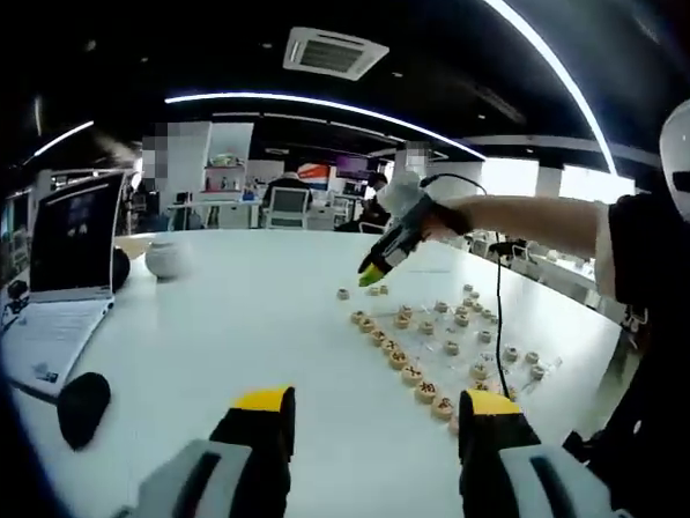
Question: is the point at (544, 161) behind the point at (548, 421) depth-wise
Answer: yes

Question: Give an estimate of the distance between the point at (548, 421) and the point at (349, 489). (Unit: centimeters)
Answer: 24.2

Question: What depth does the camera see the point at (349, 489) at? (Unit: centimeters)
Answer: 12.1

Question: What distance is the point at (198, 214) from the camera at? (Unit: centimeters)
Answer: 345.3

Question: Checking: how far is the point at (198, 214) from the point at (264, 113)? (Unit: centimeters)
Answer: 249.0

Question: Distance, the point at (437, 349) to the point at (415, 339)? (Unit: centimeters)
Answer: 3.9

